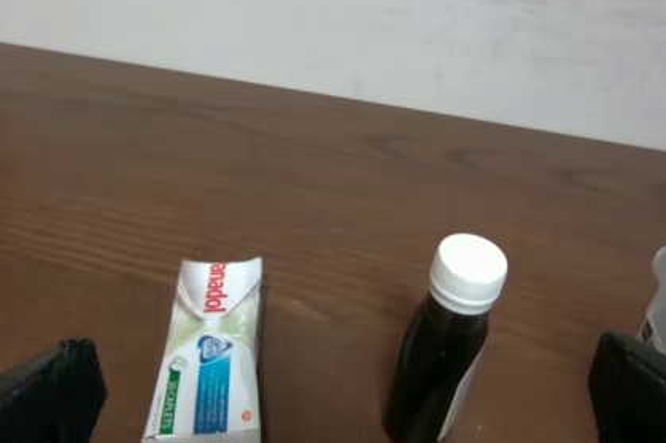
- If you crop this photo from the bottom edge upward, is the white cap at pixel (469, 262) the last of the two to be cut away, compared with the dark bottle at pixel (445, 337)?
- yes
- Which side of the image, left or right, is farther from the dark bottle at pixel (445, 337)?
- left
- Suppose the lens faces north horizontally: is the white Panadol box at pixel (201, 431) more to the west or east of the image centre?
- west
